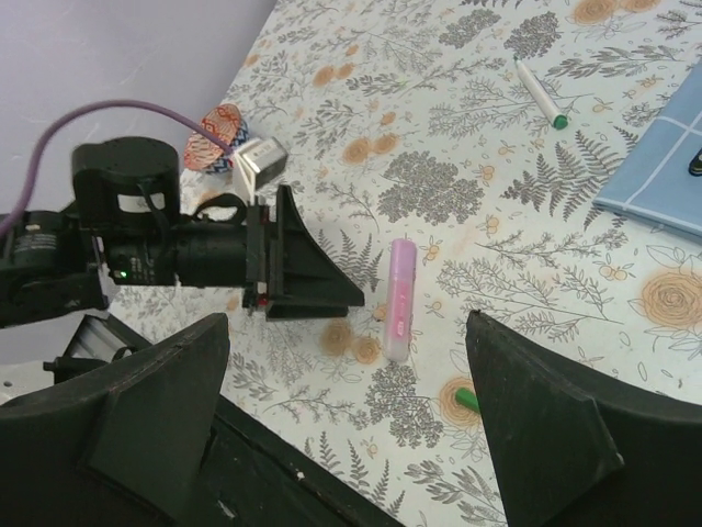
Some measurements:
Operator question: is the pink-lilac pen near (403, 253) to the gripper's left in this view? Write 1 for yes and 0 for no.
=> 0
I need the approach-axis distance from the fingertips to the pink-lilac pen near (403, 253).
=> Close to 8.5 in.
